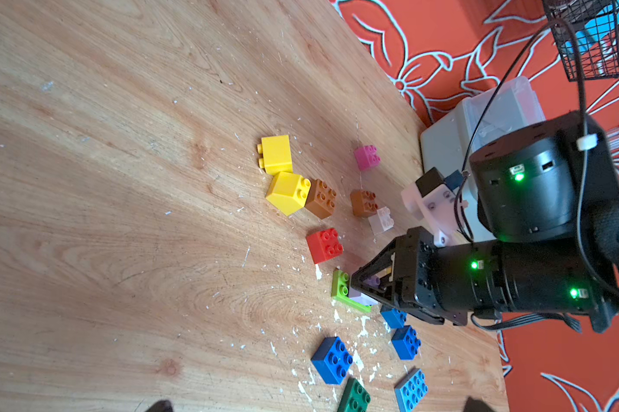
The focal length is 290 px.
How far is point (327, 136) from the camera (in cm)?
41.4
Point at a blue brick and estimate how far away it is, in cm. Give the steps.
Pixel: (333, 358)
Edge pixels: (322, 343), (343, 378)
Size in pixels = sqrt((343 - 322)**2 + (378 - 343)**2) = 41 px
Physical size ~ 4.0 cm
Distance from the camera = focal length * physical size / size in pixels = 290 * 4.0 / 41 = 28.3 cm
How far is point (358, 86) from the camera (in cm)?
51.9
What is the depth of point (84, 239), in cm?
19.1
